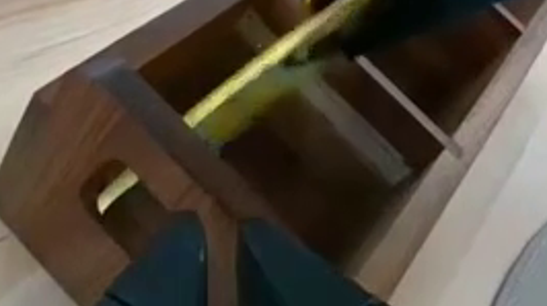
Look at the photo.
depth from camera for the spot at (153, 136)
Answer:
Roughly 115 millimeters.
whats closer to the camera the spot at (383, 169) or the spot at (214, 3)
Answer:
The spot at (214, 3).
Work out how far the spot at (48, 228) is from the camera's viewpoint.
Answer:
Roughly 147 millimeters.
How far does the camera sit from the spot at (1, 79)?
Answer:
Roughly 175 millimeters.
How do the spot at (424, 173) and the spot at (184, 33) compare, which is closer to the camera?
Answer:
The spot at (184, 33).
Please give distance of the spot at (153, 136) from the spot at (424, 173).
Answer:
Roughly 82 millimeters.
